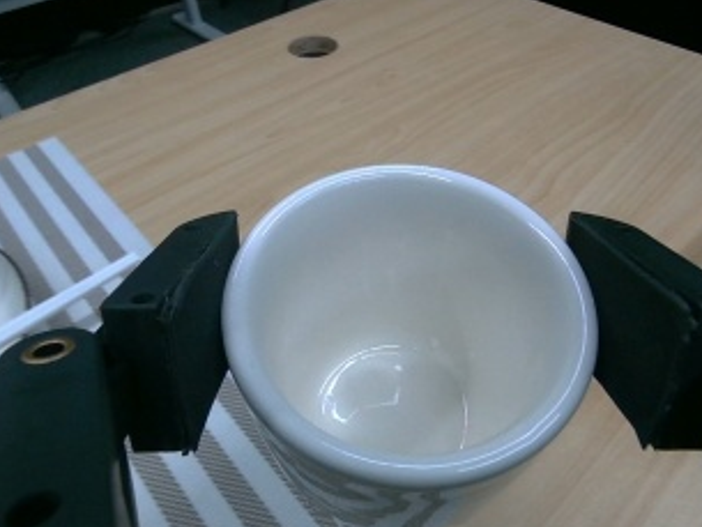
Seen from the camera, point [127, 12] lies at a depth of two thousand one hundred sixty-five millimetres.
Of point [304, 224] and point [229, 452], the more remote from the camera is point [229, 452].
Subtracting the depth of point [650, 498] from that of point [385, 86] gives two hundred thirty-five millimetres.
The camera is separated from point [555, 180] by three hundred forty-four millimetres.
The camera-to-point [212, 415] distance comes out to two hundred forty millimetres.
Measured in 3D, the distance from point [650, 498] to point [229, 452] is one hundred eighty-four millimetres.
